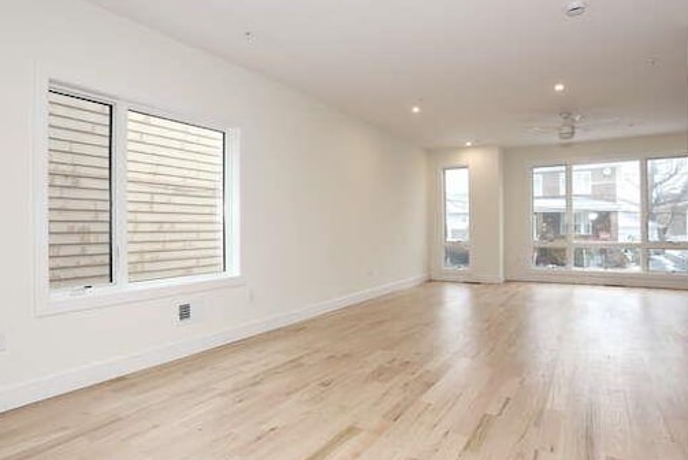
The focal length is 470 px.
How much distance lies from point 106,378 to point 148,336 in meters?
0.47

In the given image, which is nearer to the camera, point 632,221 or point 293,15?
point 293,15

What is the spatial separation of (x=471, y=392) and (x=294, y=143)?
349 centimetres

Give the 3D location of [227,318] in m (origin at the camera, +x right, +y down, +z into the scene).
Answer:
(-1.14, 0.86, 4.50)

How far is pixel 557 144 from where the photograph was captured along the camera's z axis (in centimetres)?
939

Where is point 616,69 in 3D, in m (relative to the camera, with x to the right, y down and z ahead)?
(2.79, -1.65, 4.93)

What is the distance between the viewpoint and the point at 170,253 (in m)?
4.17

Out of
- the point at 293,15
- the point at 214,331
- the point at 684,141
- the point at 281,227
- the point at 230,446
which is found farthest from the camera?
the point at 684,141

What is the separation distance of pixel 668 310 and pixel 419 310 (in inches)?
130

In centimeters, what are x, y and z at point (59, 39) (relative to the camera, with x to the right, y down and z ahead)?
(-194, -130, 310)

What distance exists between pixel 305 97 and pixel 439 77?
1632mm

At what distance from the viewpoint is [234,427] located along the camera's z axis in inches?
102

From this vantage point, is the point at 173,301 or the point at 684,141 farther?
the point at 684,141

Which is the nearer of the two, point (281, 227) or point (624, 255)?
point (281, 227)

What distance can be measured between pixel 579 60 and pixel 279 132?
313 cm

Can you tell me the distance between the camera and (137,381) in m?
3.34

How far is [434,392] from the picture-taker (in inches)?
125

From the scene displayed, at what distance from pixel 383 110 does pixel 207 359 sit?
163 inches

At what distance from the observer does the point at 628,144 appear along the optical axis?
8842 mm

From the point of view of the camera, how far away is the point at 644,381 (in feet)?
11.3

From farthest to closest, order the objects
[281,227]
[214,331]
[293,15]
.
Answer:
[281,227] > [214,331] > [293,15]

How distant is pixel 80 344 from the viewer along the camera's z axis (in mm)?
3211

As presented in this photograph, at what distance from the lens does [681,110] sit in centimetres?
670
